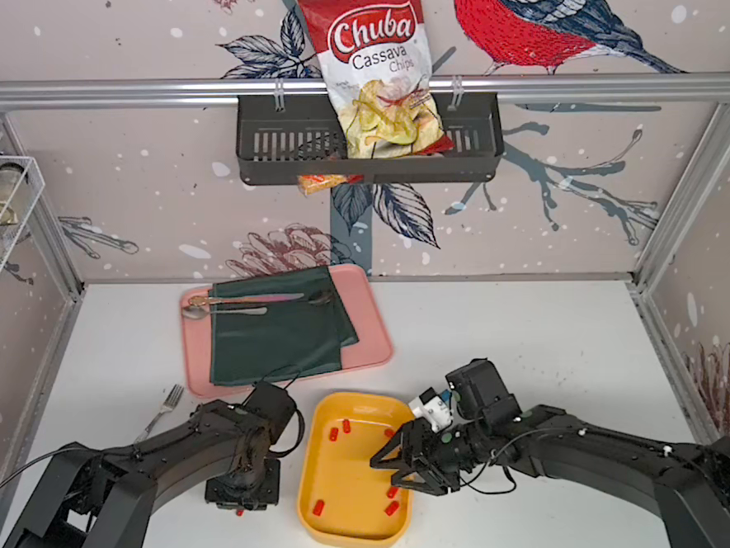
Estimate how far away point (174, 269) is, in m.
1.26
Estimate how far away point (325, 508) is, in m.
0.92
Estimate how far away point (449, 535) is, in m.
0.89
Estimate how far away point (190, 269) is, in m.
1.26
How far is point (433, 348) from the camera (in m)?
1.11
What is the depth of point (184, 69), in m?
0.94
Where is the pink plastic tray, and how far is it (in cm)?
(357, 287), 121.6 cm
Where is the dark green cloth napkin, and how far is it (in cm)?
(262, 342), 113.4 cm
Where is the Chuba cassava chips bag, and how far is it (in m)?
(370, 35), 0.828 m
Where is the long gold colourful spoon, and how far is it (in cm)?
(195, 300), 119.2 cm
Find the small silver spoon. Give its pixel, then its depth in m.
(191, 310), 1.162 m
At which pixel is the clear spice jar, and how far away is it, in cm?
(2, 193), 86.2 cm
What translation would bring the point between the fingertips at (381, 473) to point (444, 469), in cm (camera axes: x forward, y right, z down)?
-7.2, 7.7, -2.3
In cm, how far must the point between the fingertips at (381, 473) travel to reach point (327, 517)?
11.6
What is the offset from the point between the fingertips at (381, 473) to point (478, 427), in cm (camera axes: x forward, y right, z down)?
-14.0, 10.6, -8.9
